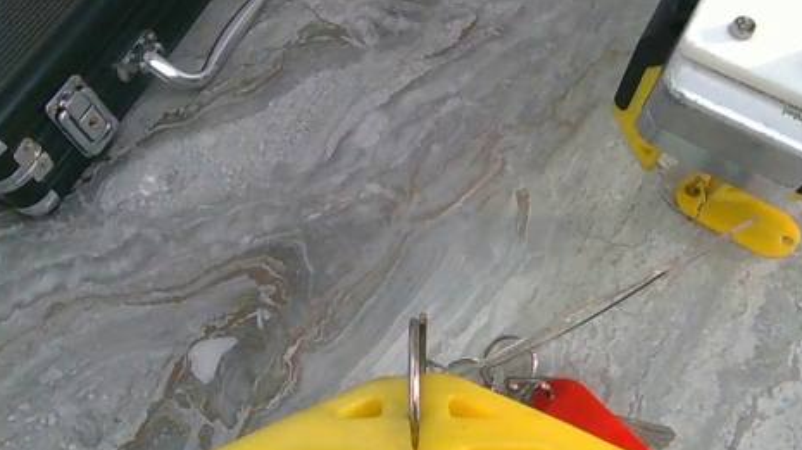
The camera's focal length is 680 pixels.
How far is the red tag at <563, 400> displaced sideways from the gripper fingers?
Relative to the jaws, the side-to-side position of the red tag at <563, 400> is 53 mm to the right.
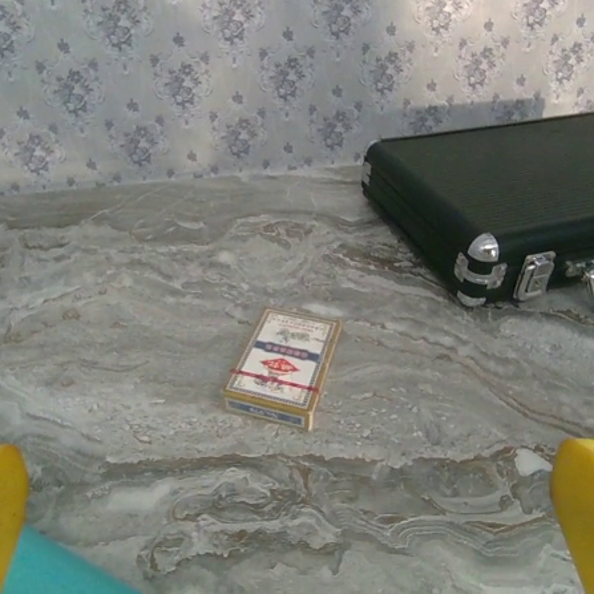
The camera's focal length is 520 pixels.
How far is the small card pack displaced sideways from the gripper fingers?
Relative to the jaws, the side-to-side position of the small card pack is 5 mm to the left.
